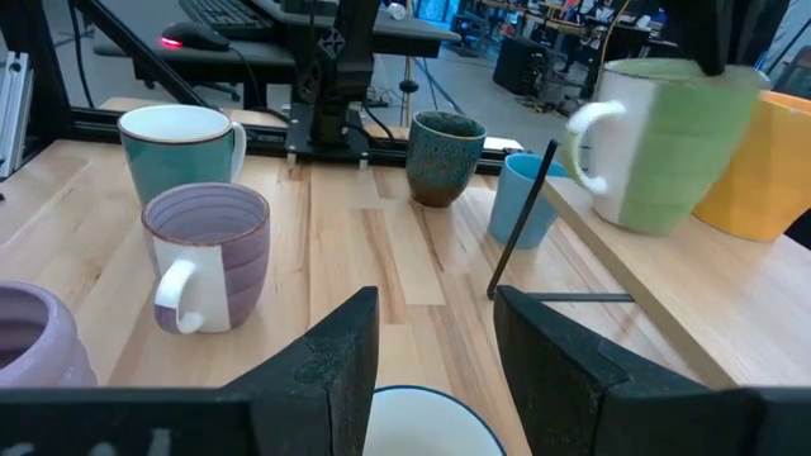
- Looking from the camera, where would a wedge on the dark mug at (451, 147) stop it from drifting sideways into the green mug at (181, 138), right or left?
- left
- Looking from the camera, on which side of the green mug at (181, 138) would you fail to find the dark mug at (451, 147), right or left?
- left
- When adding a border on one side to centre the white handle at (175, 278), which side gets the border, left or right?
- left
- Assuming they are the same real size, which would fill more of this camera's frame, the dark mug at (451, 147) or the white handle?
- the white handle
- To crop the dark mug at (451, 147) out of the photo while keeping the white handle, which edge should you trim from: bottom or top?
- top
